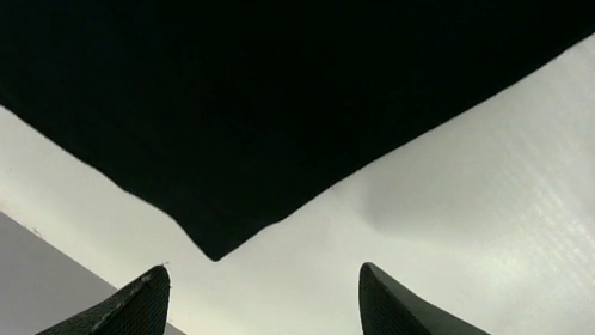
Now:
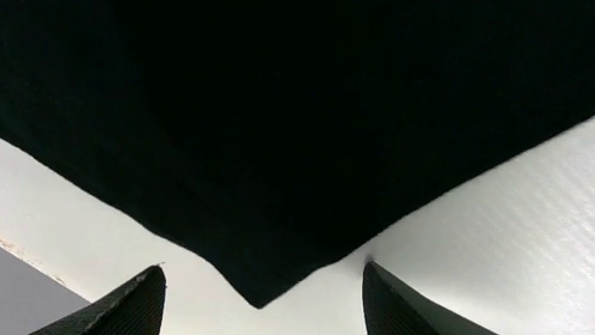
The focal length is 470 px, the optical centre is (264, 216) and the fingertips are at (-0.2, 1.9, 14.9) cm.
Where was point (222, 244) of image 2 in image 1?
[185, 202]
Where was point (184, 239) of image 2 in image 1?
[151, 197]
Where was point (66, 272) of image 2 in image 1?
[43, 223]
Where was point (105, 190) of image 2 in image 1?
[83, 150]
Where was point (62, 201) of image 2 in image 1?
[42, 157]
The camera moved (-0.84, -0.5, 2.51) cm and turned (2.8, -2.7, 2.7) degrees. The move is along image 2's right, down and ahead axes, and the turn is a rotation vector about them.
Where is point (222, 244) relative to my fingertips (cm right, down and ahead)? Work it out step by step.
Same point in image 1: (185, 202)
Lens distortion: small
With the camera's turn undone = (185, 202) rotated by (-2.8, 2.7, -2.7) degrees = (208, 228)
Parallax in y = 228 − 244 = -16 px
Pixels from centre = 228 − 216 = 12 px
Depth = (focal length × move down − pixels from centre × move ahead) ÷ parallax = (470 × (-0.5) − 12 × 2.51) ÷ (-16) = (-235 − 30.12) ÷ (-16) = -265.12 ÷ (-16) = 16.6 cm
Right of the camera = (x − centre x) × depth ÷ focal length = (222 − 264) × 16.6 ÷ 470 = -1.5 cm
Down from the camera = (y − centre y) × depth ÷ focal length = (244 − 216) × 16.6 ÷ 470 = 1.0 cm
From the fingertips = (right, down, depth) − fingertips = (-1.5, 1.0, 16.6) − (-0.2, 1.9, 14.9) = (-1.3, -0.9, 1.7) cm
Between the fingers? no
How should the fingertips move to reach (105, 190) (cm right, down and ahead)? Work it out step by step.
Same point in image 1: (83, 150)
Lens distortion: small
With the camera's turn undone = (83, 150) rotated by (-2.8, 2.7, -2.7) degrees = (107, 182)
Parallax in y = 182 − 190 = -8 px, too small to triangulate
Depth by eye ≈ 15.9 cm
Right of the camera = (x − centre x) × depth ÷ focal length = (105 − 264) × 15.9 ÷ 470 = -5.4 cm
Down from the camera = (y − centre y) × depth ÷ focal length = (190 − 216) × 15.9 ÷ 470 = -0.9 cm
From the fingertips = (right, down, depth) − fingertips = (-5.4, -0.9, 15.9) − (-0.2, 1.9, 14.9) = (-5.2, -2.8, 1.0) cm
Between the fingers? no
